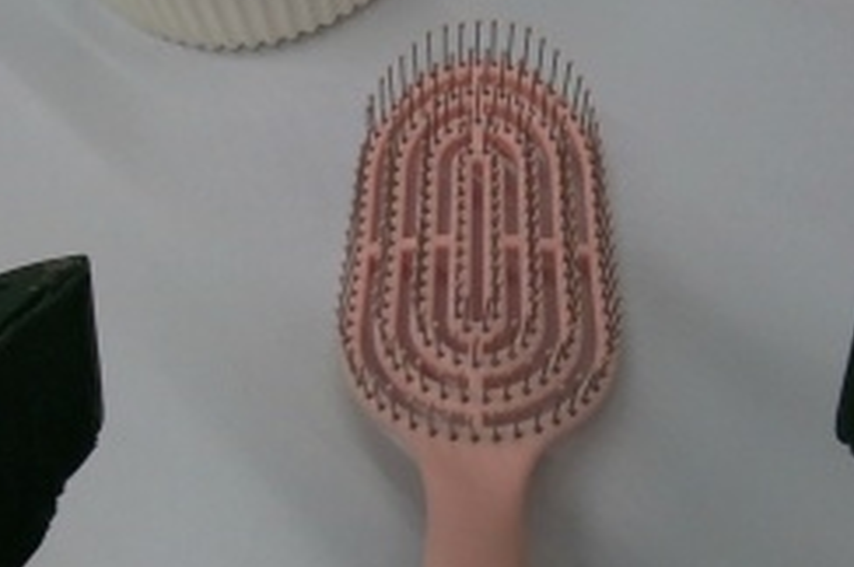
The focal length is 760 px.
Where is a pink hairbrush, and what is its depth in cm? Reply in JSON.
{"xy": [477, 281], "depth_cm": 20.2}
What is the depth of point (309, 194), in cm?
23.2
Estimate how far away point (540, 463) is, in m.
0.18
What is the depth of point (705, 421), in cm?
18.2
